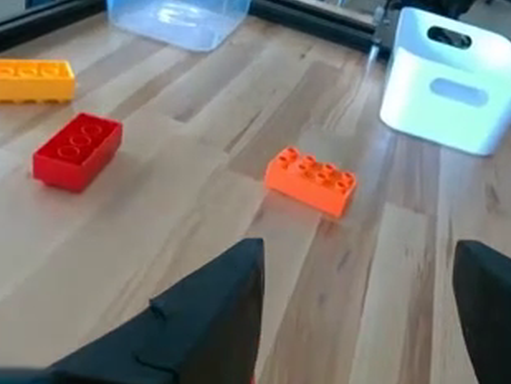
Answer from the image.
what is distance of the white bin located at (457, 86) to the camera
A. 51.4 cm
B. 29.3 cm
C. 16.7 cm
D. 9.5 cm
A.

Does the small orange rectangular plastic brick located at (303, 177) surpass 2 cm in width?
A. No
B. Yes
B.

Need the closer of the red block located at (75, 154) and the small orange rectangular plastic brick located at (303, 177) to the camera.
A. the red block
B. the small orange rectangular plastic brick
A.

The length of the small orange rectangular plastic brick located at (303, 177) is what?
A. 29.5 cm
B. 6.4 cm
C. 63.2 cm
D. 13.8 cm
B.

